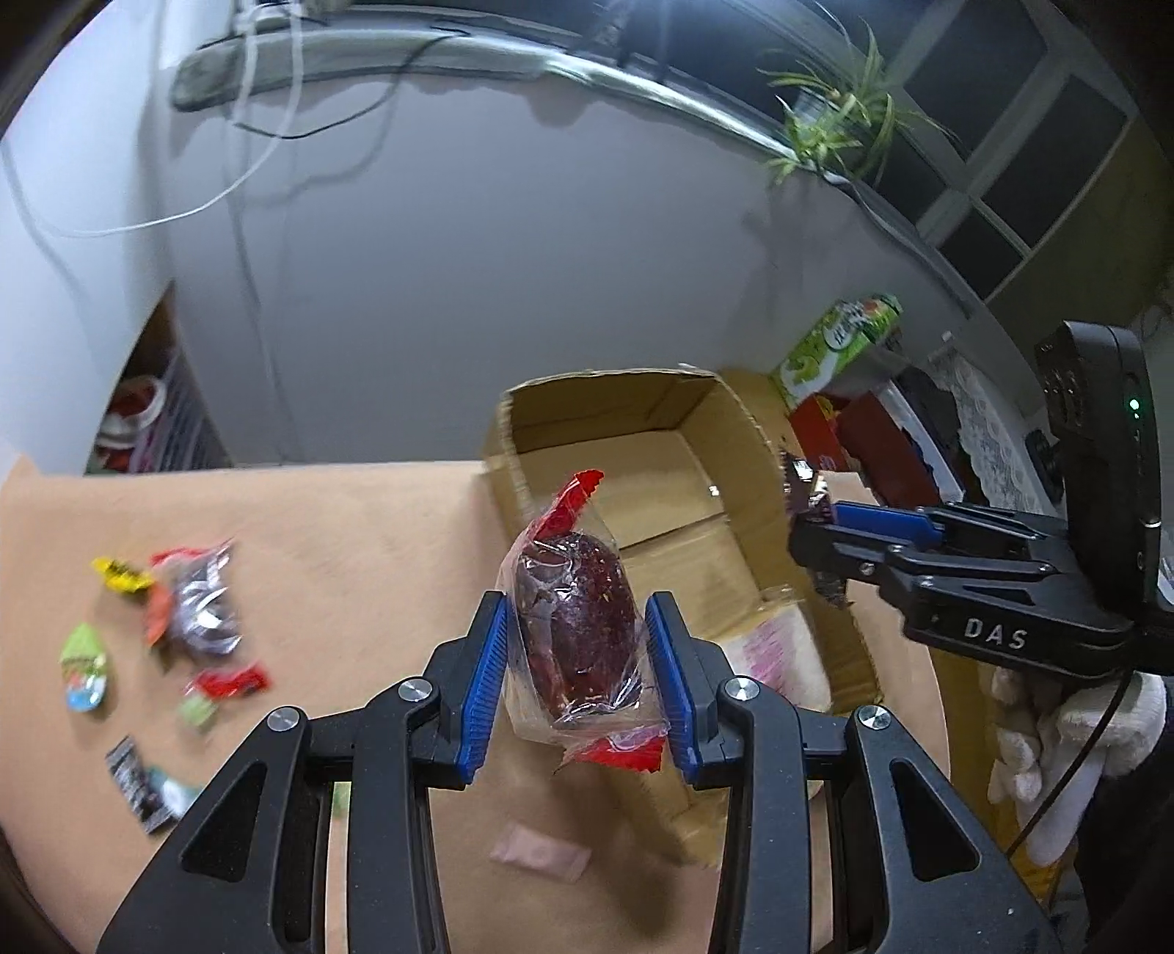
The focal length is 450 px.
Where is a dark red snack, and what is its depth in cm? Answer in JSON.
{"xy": [577, 607], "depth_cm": 11.0}
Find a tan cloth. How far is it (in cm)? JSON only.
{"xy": [356, 568], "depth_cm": 21.5}
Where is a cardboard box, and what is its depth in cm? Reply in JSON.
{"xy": [687, 498], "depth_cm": 30.8}
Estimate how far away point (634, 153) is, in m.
0.438
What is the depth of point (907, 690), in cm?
30.5
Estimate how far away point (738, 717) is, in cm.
7.2
